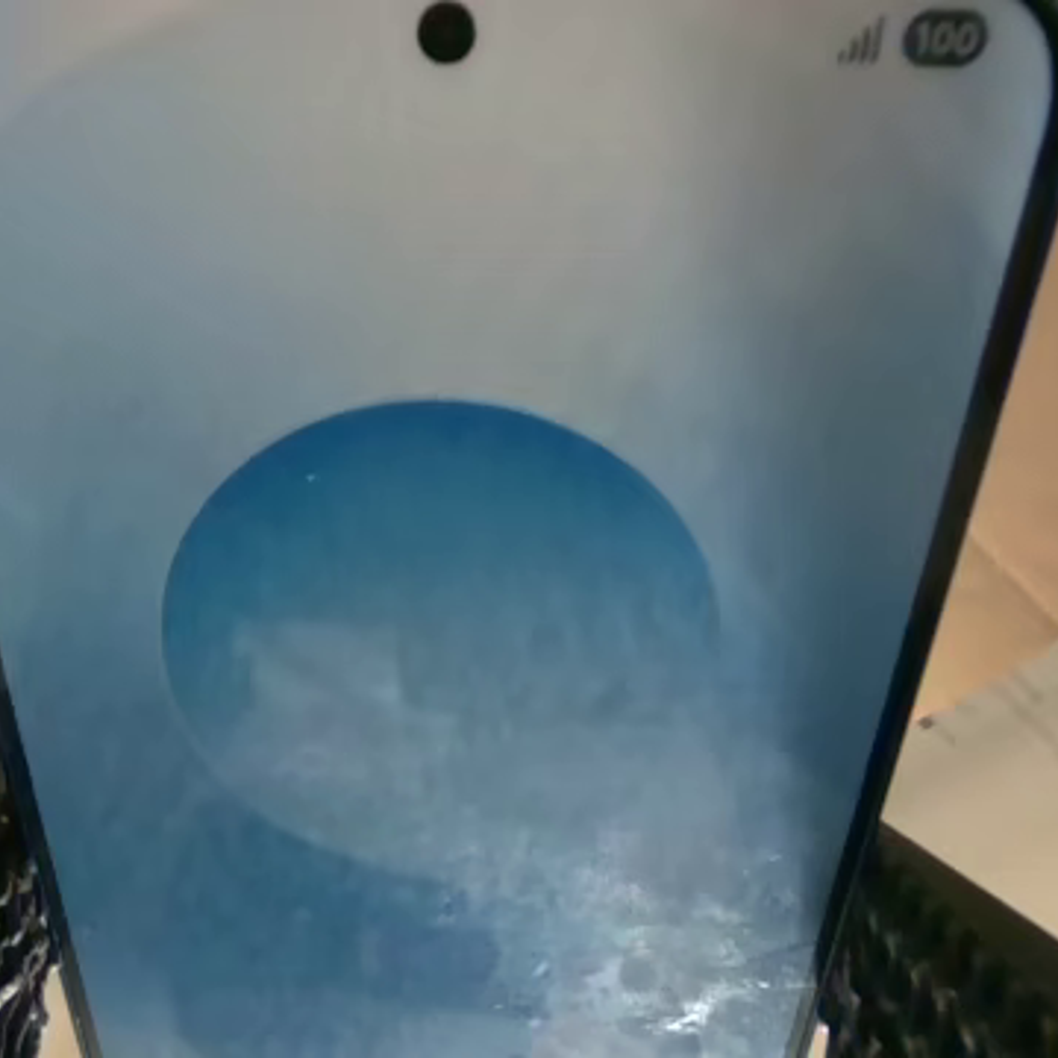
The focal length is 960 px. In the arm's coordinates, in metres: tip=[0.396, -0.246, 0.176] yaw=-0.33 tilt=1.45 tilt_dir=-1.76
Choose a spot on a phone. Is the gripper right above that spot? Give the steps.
Phone: at (459, 318)
Spot straight below the gripper: left of the picture
Error right in the picture: about 0.043 m
Error up in the picture: about 0.017 m
Picture right, in the arm's axes = (cos(yaw), sin(yaw)) = (cos(-0.33), sin(-0.33)) = (0.946, -0.324)
Picture up, in the arm's axes = (-sin(yaw), cos(yaw)) = (0.324, 0.946)
Move = error right * picture right + error up * picture up = 0.043 * (0.946, -0.324) + 0.017 * (0.324, 0.946) = (0.046, 0.002) m
Goal = tip + move = (0.396, -0.246) + (0.046, 0.002) = (0.442, -0.244) m
Distance to move = sqrt(0.046^2 + 0.002^2) = 0.046 m
Lined up (within 0.02 m)? 0.046 >= 0.02, so no
